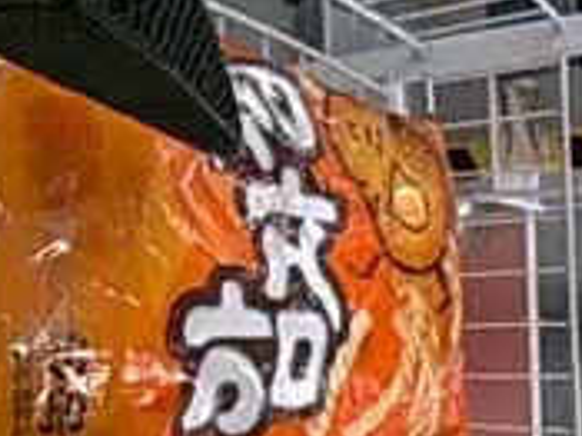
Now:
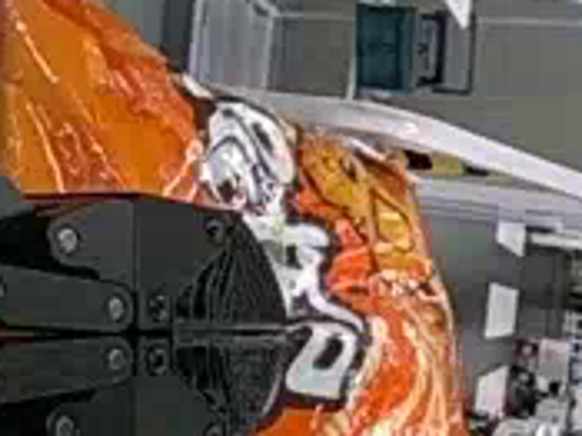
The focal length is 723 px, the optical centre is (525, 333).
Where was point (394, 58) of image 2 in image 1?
hidden
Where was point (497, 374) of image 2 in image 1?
out of view
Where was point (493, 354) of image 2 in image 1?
out of view
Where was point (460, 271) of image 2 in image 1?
out of view
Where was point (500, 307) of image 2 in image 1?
out of view
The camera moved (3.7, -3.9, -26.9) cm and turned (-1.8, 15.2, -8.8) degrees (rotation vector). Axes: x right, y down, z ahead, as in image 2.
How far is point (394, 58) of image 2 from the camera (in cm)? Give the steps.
In image 1: hidden, so can't triangulate
Depth by eye ≈ 183.2 cm
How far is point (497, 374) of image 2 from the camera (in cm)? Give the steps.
In image 1: out of view, so can't triangulate
Depth by eye ≈ 753.1 cm
